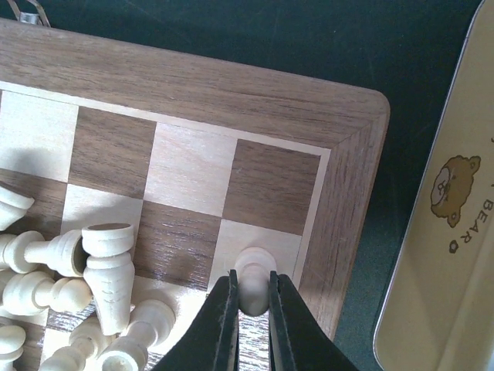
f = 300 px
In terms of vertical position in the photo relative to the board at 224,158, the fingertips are further down.
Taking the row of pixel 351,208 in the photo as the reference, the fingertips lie below it.
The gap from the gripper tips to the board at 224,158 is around 0.047 m.
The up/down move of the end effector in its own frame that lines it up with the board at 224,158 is 0.032 m up.
